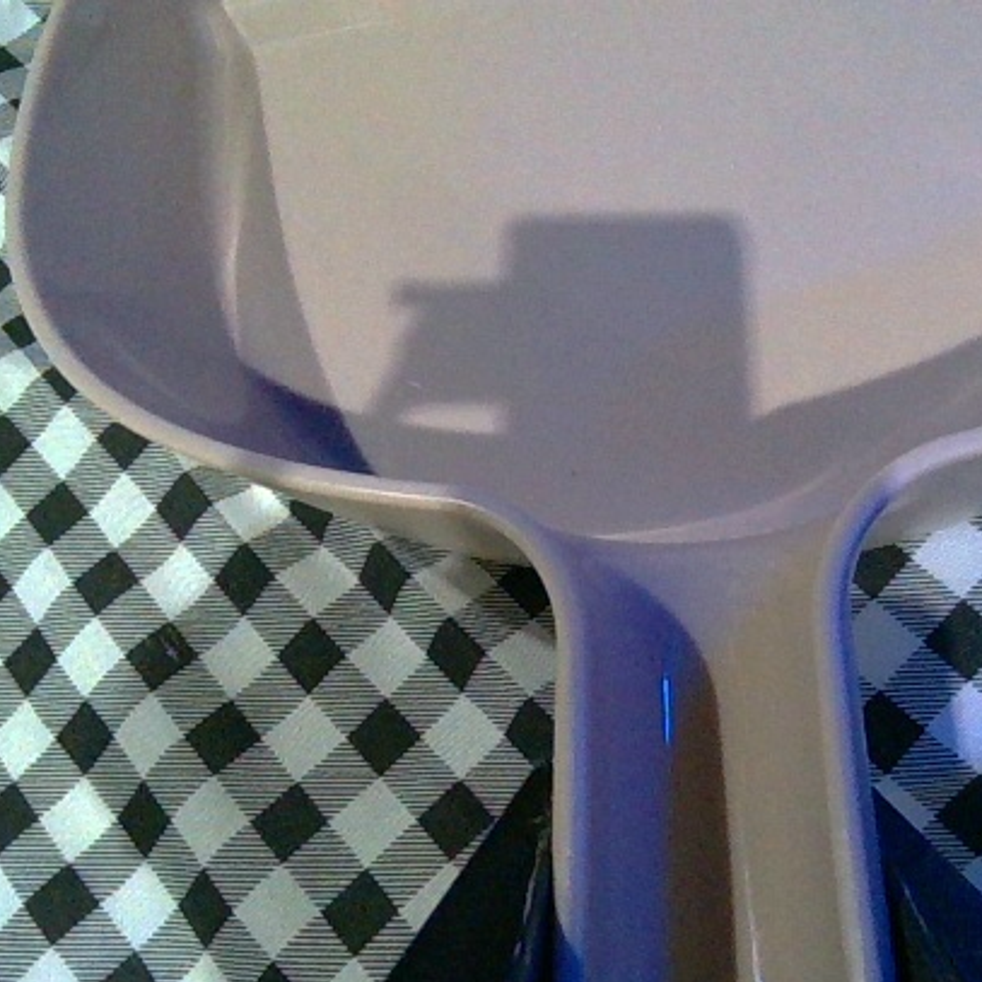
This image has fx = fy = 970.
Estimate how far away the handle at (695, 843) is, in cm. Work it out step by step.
Real size ≈ 2.6 cm
Edge pixels: (555, 845), (871, 841)
Size in the image = √((871 − 555)² + (845 − 841)²) = 316 px
Depth = focal length × real size ÷ size in the image = 970 × 2.6 ÷ 316 = 8.0 cm
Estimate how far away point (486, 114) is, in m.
0.194
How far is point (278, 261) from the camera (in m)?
0.190
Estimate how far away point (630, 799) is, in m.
0.088
